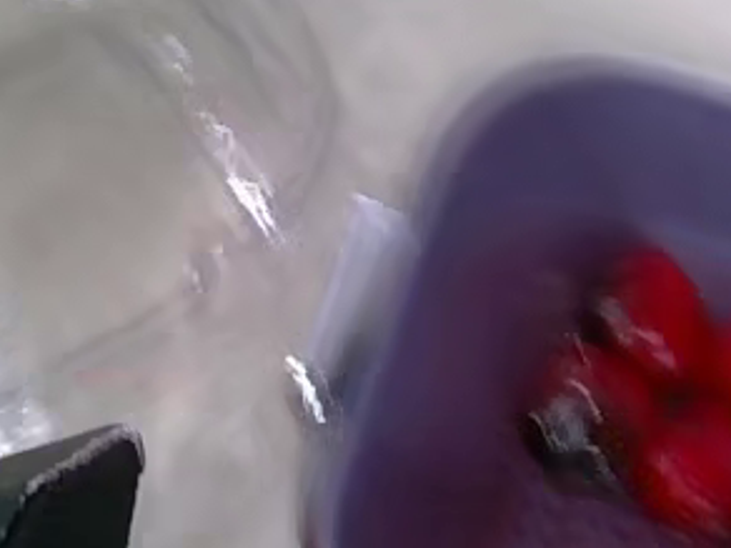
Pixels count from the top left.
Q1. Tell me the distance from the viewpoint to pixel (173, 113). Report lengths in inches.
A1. approx. 11.6 inches

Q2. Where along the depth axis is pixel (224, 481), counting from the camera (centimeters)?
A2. approx. 24.8 centimeters

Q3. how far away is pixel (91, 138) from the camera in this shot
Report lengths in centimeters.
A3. approx. 29.2 centimeters

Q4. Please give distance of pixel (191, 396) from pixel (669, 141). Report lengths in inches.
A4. approx. 5.3 inches

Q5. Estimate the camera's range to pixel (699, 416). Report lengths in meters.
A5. approx. 0.224 meters

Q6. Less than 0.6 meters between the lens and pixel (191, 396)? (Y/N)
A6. Y

